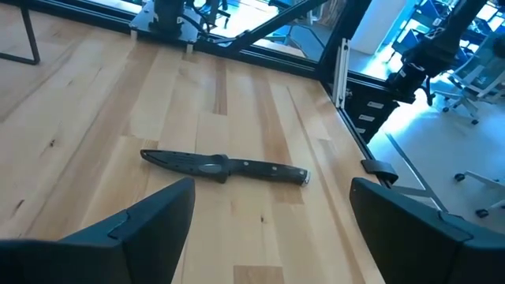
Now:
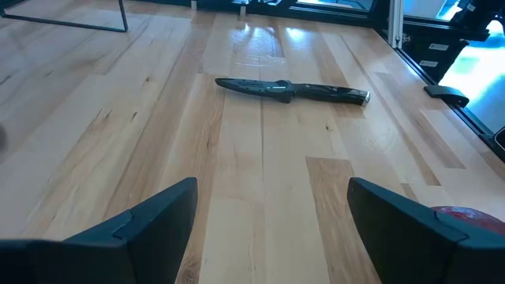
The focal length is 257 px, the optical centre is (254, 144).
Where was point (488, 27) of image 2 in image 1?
[415, 92]
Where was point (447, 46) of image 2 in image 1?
[382, 105]
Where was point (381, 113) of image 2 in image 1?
[319, 196]
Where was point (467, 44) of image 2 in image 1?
[398, 106]
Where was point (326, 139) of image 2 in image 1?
[259, 235]
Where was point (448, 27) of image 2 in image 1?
[383, 88]
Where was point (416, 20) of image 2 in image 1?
[357, 77]
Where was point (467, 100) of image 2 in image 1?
[396, 177]
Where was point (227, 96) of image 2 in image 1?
[153, 172]
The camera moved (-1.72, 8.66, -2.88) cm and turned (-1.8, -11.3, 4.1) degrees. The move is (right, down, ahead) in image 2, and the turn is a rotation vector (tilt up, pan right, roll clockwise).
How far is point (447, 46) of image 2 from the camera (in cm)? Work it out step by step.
Match in image 1: (382, 105)
Lens distortion: small
Without the rotation = (382, 105) rotated by (1.8, 11.3, -4.1) degrees = (450, 79)
Parallax in y = 79 − 46 = 33 px
Pixels from centre = 79 − 144 = -65 px
Depth = (focal length × move down − pixels from centre × move ahead) / parallax = (257 × 8.66 − (-65) × (-2.88)) / 33 = (2225.62 − 187.2) / 33 = 2038.42 / 33 = 61.8 cm
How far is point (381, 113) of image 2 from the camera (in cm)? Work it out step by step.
Match in image 1: (319, 196)
Lens distortion: small
Without the rotation = (319, 196) rotated by (1.8, 11.3, -4.1) degrees = (380, 184)
Parallax in y = 184 − 113 = 71 px
Pixels from centre = 184 − 144 = 40 px
Depth = (focal length × move down − pixels from centre × move ahead) / parallax = (257 × 8.66 − 40 × (-2.88)) / 71 = (2225.62 − (-115.2)) / 71 = 2340.82 / 71 = 33.0 cm
